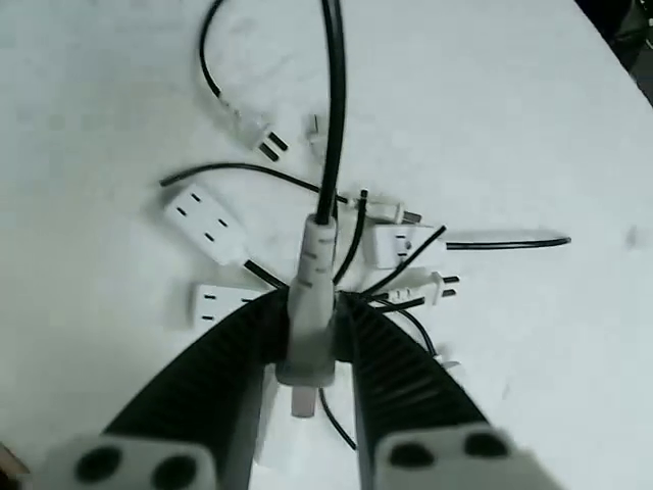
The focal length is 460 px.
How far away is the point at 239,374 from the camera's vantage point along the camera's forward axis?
9.8 centimetres

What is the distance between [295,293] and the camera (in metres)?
0.125

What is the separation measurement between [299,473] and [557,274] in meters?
0.240

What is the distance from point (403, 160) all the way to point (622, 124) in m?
0.218

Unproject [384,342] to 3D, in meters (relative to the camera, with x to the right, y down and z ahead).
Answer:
(0.015, 0.025, 0.111)

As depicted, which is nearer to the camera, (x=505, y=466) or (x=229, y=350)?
(x=505, y=466)

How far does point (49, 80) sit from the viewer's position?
0.931 feet

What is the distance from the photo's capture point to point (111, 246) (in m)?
0.275

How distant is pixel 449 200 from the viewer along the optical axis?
0.347m

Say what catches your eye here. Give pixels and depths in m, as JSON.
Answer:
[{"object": "white two-prong plug", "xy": [307, 338], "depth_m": 0.125}]

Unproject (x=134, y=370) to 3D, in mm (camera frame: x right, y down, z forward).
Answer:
(-106, 75, 265)

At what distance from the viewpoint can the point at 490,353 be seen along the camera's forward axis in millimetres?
330

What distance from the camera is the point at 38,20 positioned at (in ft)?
0.953

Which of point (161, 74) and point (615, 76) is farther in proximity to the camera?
point (615, 76)

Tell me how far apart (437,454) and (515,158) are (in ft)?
1.119

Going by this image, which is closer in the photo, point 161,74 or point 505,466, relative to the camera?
point 505,466

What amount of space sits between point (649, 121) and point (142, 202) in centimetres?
43.6

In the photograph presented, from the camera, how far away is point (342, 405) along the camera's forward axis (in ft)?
0.962
